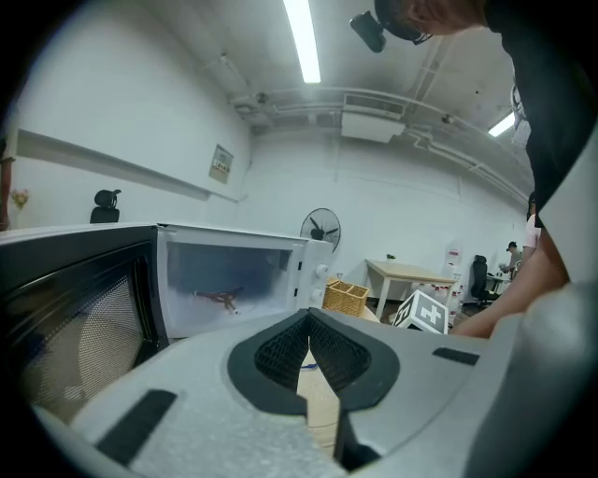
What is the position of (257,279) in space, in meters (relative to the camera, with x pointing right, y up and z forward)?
(-0.168, -0.148, 0.495)

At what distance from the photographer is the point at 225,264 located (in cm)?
45.8

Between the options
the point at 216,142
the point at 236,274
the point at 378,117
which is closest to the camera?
the point at 236,274

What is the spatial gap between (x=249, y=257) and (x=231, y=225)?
2.471 meters

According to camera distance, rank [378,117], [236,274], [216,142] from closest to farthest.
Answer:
[236,274], [378,117], [216,142]

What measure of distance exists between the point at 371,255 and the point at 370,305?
2.788 feet

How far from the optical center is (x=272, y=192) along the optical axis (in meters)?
2.519

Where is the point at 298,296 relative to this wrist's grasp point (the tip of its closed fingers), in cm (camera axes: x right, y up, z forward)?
(-2.1, -11.1, 27.9)

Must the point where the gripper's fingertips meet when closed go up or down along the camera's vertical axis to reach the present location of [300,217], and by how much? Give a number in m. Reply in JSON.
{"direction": "up", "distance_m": 0.425}

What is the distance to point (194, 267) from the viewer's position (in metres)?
0.401

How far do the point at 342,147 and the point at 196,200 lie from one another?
261.7 cm

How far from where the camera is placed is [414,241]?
208.5 centimetres

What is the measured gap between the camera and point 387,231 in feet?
7.134

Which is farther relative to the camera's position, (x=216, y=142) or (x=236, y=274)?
(x=216, y=142)

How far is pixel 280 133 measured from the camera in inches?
97.58

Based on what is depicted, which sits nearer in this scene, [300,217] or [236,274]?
[236,274]

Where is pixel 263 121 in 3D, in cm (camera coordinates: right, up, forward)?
(-78.6, 230.7, 224.3)

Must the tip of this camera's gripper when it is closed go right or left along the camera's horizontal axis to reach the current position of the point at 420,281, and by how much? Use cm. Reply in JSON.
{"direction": "right", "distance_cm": 124.9}

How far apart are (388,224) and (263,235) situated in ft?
7.936

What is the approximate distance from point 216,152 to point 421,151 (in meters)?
3.670

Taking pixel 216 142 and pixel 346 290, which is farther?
pixel 216 142

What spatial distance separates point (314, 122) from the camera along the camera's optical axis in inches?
88.20

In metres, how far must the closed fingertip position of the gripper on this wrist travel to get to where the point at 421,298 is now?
0.181

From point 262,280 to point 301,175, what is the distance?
2.350 metres

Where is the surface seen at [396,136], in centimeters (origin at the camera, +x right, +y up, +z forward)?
(178.6, 196.9, 205.7)

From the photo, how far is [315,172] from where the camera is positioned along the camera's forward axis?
237.6 cm

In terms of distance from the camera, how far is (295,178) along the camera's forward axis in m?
2.442
